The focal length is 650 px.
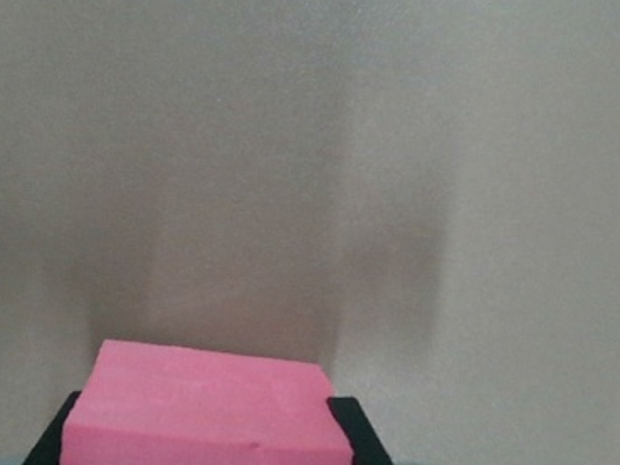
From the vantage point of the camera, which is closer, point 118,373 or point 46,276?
point 118,373

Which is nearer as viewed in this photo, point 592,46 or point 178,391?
point 178,391

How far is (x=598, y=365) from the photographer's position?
0.192 metres

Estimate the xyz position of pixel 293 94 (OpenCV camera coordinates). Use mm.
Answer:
(-5, -38, 179)

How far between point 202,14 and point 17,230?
7.9cm

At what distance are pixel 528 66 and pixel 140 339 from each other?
0.132 meters

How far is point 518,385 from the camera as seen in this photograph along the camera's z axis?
0.190m

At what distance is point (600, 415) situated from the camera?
19.3cm

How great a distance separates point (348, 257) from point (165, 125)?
0.063 metres

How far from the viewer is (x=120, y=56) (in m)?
0.173

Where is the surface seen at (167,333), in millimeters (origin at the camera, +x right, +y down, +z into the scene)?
(-40, 28, 179)

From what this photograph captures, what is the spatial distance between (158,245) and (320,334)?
51 mm

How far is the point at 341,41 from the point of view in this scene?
179mm

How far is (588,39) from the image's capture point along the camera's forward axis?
0.186 metres

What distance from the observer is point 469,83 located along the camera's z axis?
0.602ft

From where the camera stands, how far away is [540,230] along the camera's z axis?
18.8 centimetres

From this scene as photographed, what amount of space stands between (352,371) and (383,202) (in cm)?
4.8

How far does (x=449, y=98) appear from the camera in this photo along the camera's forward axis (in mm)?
183

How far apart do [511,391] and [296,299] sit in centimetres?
6.6

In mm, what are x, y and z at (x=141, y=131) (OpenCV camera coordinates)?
(-46, -28, 175)
